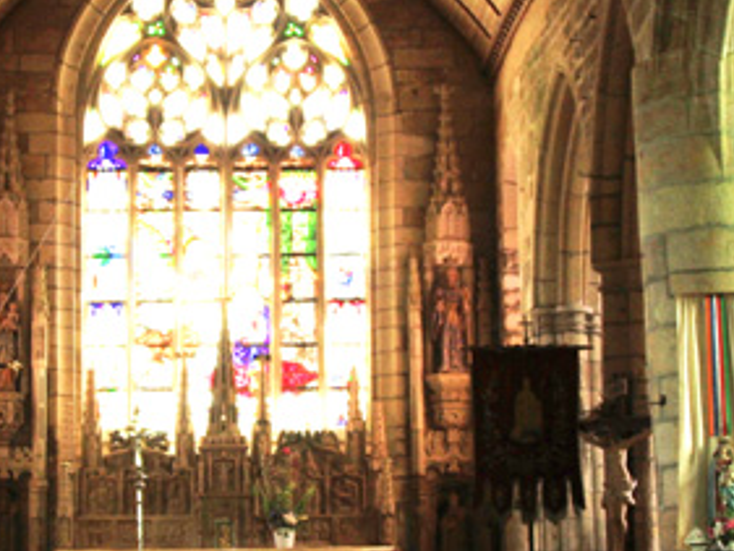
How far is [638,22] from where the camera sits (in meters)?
11.8

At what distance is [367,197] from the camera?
19.3 metres

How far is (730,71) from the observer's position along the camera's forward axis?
11.3 m

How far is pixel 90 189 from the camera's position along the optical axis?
63.0ft

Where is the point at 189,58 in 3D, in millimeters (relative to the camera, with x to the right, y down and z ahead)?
(-1995, -2435, 19533)

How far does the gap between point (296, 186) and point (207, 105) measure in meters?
1.36

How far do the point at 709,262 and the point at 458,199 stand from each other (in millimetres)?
7638

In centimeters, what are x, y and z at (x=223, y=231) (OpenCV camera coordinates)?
(-159, -49, 1921)

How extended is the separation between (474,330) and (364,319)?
55.5 inches

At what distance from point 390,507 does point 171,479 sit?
89.2 inches

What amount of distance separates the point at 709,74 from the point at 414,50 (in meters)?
8.08

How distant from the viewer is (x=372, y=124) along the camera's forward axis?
62.8ft

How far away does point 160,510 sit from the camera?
17.7 metres

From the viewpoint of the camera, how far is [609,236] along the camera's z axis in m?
13.9

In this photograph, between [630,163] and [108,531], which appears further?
[108,531]

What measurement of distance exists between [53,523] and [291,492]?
247cm

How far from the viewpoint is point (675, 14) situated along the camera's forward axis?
11320 millimetres

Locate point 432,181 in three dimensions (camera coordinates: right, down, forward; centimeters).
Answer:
(69, -101, 1875)

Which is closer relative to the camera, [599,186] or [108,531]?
[599,186]

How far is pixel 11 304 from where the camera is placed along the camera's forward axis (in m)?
17.9
